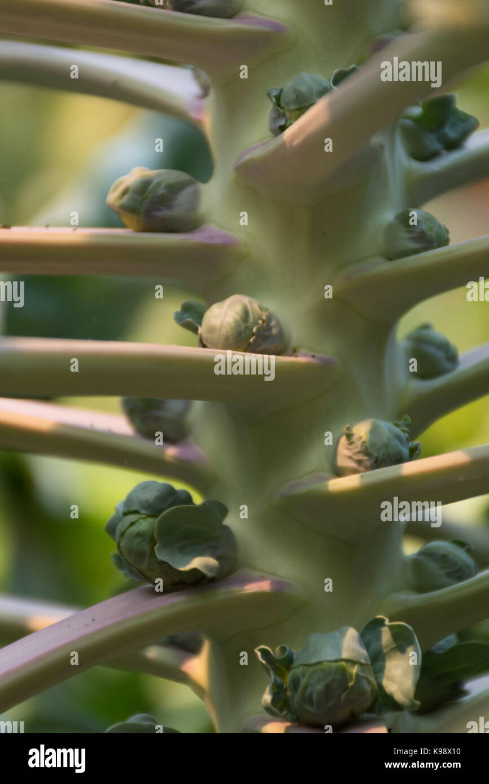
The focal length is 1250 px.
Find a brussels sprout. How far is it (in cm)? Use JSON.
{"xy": [343, 675], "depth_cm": 32.7}
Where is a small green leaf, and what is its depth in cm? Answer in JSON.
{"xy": [393, 663], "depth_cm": 33.8}
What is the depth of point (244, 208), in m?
0.385
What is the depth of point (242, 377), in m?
0.351
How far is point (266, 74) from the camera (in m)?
0.384
